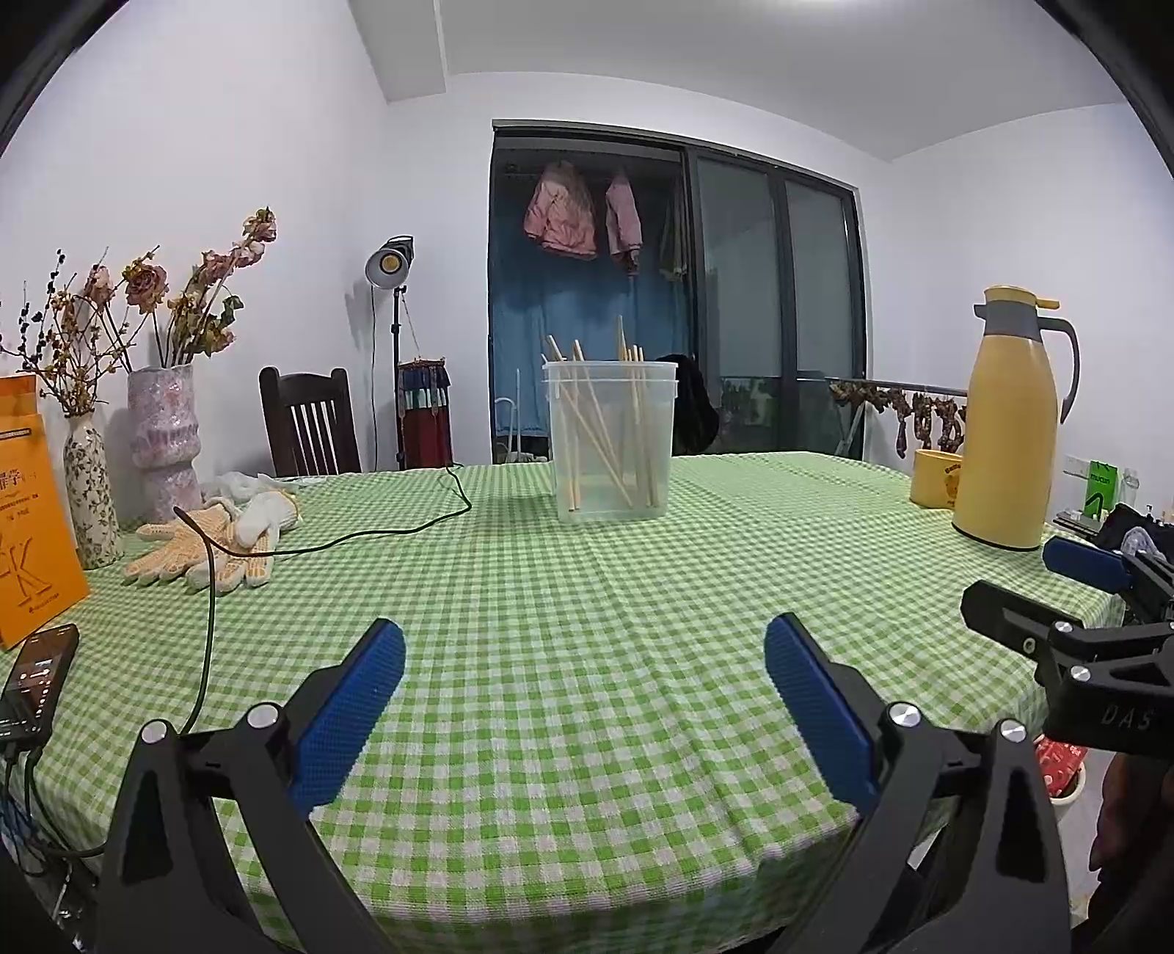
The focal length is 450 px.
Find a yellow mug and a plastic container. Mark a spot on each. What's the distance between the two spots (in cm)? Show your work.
Yellow mug: pixel (935, 468), depth ≈ 50.4 cm
Plastic container: pixel (609, 409), depth ≈ 47.6 cm
Offset across the image ≈ 48.7 cm
Depth offset = 50.4 - 47.6 = 2.8 cm
Distance = sqrt(offset across the image^2 + depth offset^2) = sqrt(48.7^2 + 2.8^2) = 48.8 cm
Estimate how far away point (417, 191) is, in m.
1.714
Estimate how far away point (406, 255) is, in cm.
162.5
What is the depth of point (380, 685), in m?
0.095
